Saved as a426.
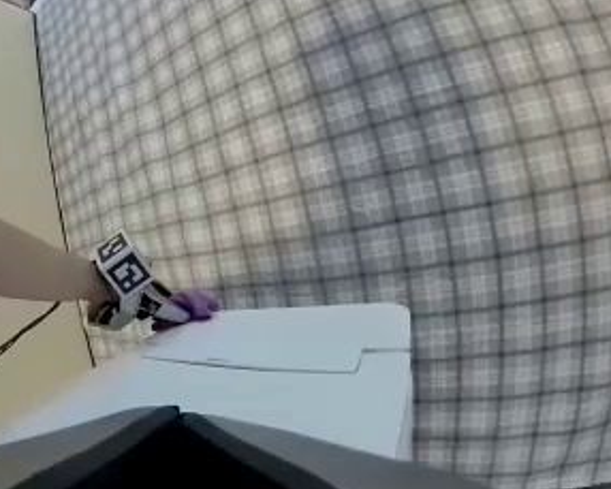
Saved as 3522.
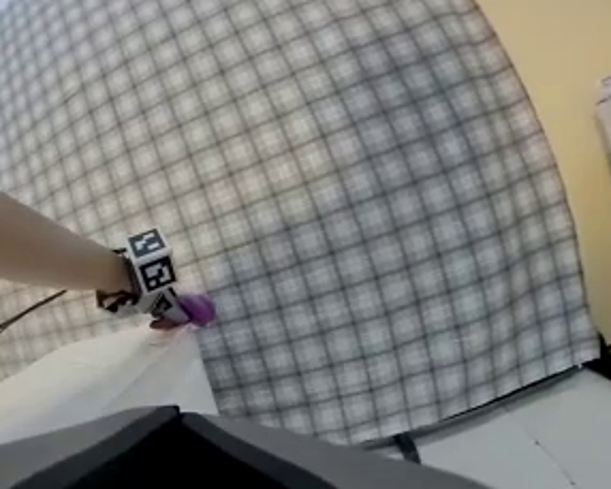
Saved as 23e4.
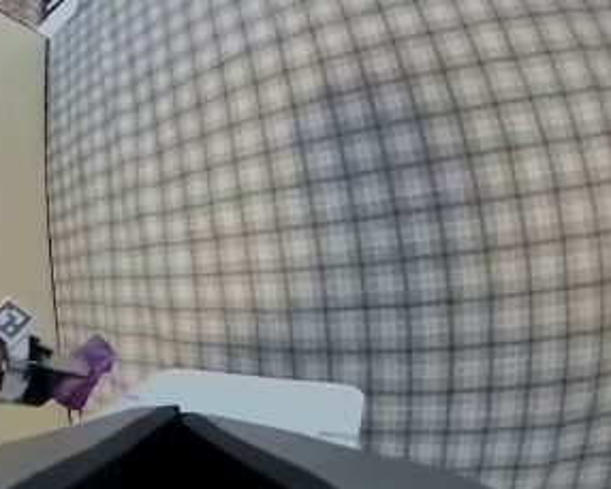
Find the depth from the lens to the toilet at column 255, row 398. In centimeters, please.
49.7 centimeters
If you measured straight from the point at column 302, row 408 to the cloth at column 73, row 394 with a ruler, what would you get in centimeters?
36.1 centimeters
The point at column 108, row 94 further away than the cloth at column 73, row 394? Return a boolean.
true
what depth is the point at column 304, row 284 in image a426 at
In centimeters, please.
63.9 centimeters
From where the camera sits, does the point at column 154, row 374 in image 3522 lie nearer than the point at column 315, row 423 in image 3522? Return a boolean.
true
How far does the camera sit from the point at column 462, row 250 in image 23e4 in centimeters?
60.0 centimeters
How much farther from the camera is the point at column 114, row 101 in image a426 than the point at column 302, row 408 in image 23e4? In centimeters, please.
29.9 centimeters
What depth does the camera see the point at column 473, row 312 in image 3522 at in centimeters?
74.9 centimeters
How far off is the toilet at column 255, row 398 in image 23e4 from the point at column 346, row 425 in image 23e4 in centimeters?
16.0 centimeters
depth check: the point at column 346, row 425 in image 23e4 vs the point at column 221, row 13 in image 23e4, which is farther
the point at column 221, row 13 in image 23e4
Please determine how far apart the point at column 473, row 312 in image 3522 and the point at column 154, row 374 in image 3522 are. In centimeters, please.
68.7 centimeters
